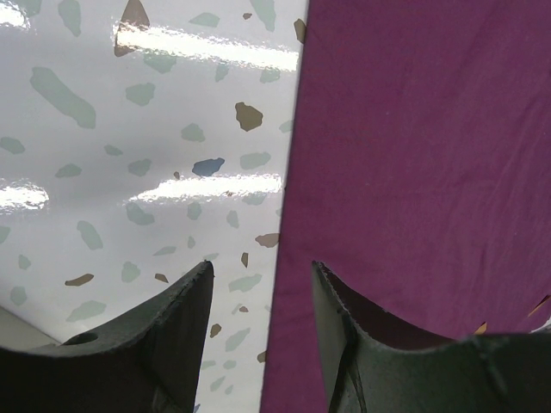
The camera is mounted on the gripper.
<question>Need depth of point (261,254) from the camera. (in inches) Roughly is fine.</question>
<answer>10 in.</answer>
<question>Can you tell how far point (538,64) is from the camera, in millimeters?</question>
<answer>317 mm.</answer>
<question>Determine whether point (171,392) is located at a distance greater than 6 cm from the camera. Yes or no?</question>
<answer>Yes.</answer>
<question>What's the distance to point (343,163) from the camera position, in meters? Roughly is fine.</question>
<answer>0.24 m.</answer>
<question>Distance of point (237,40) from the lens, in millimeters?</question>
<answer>179 mm.</answer>
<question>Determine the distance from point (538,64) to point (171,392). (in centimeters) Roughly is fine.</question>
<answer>40 cm.</answer>
